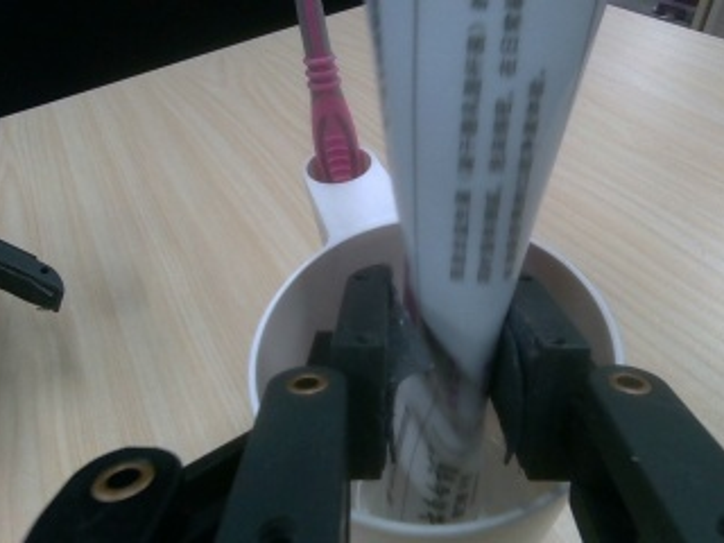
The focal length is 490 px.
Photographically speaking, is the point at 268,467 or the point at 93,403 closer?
the point at 268,467

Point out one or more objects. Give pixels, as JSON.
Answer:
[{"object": "tube", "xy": [480, 148]}, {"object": "cup", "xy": [288, 306]}]

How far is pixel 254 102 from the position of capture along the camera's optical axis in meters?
0.390

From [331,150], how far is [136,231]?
0.658 feet

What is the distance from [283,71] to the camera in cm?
42.4

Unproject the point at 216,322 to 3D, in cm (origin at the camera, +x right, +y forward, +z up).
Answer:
(-7.0, 24.3, -2.5)

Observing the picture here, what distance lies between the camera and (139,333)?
0.244 meters

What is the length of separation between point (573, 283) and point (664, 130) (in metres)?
0.280

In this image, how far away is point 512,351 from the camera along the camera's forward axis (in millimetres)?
76

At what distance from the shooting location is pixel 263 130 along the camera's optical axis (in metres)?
0.362

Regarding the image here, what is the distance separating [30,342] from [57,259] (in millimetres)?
60

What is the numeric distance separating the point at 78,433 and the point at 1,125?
32.4 cm

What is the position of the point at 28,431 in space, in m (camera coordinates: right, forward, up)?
(-0.140, 0.216, -0.067)

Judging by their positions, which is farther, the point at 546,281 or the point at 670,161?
the point at 670,161

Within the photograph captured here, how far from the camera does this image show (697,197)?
26.0 cm

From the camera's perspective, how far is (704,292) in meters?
0.217

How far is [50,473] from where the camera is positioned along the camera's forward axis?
7.90 inches

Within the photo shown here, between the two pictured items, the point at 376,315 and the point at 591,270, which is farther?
the point at 591,270
